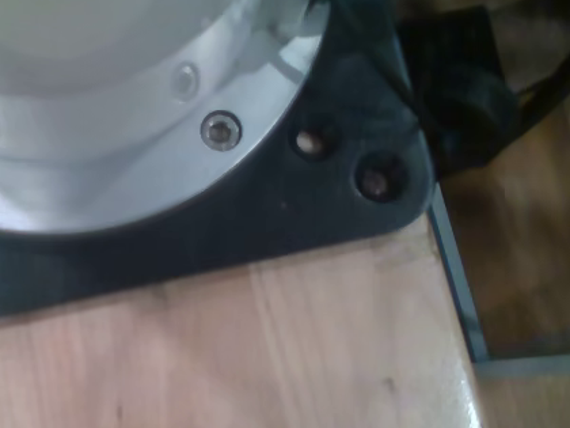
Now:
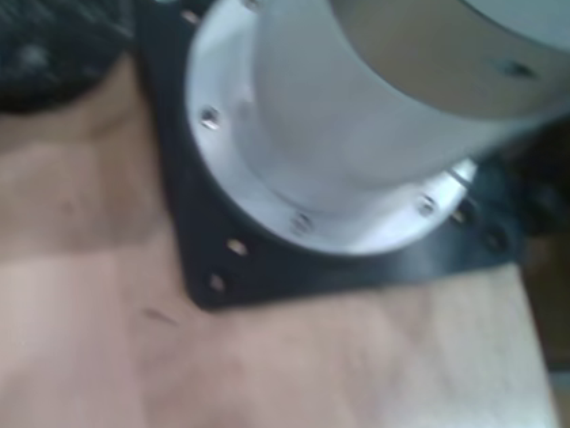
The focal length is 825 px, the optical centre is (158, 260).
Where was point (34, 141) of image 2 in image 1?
out of view
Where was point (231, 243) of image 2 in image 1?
out of view
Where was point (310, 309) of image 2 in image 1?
[22, 333]
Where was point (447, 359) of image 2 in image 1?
[290, 410]
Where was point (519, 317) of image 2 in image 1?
[433, 321]
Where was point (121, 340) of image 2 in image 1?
out of view
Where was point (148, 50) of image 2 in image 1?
out of view
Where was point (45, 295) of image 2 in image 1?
out of view
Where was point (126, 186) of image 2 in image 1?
out of view
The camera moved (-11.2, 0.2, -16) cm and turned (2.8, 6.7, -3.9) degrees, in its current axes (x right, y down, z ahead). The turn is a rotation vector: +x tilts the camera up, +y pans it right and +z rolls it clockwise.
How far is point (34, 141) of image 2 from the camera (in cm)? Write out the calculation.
In image 1: out of view, so can't triangulate
Estimated depth: about 32.7 cm
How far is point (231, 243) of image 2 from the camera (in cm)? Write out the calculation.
In image 1: out of view, so can't triangulate
Estimated depth: about 32.7 cm
